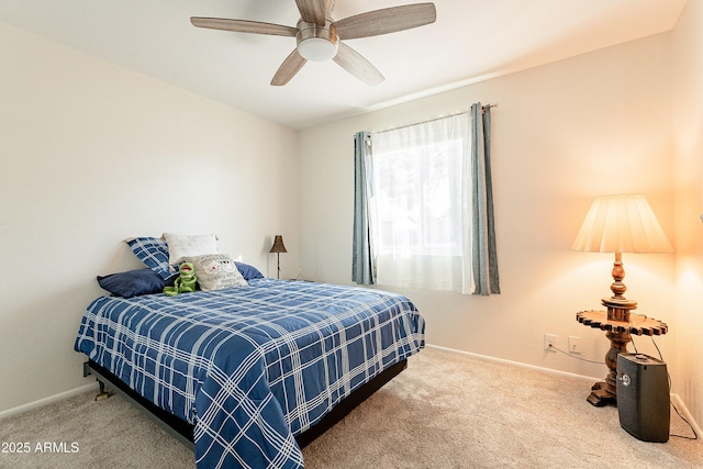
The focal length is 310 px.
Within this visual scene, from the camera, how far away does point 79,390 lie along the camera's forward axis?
2.32 metres

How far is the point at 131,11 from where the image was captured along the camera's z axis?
1.97 metres

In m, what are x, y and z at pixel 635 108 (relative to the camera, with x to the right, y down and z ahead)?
(2.08, -0.92, 2.26)

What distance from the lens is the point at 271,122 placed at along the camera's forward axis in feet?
13.0

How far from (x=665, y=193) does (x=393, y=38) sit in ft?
7.26

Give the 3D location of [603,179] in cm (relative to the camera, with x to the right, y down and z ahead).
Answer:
(193, -42, 236)

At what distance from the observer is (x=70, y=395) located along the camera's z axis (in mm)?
2270

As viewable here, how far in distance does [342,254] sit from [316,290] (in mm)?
1476

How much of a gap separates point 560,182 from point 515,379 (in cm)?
163

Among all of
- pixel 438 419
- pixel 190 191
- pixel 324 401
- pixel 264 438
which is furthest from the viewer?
pixel 190 191

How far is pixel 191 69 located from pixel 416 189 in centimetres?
233

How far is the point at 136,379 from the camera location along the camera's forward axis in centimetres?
171

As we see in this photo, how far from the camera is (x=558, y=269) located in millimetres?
2541

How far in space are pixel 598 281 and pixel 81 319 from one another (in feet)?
12.9

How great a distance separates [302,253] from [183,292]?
199cm

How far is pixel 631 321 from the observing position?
6.57 feet

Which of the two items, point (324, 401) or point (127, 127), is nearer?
point (324, 401)

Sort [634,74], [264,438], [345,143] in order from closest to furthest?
[264,438] → [634,74] → [345,143]

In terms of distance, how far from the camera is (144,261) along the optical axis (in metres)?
2.55

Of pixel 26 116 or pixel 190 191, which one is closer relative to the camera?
pixel 26 116

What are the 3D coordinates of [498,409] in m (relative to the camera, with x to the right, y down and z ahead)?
(0.97, 1.15, 2.04)

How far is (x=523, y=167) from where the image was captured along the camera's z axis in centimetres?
270

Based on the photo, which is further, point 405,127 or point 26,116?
point 405,127
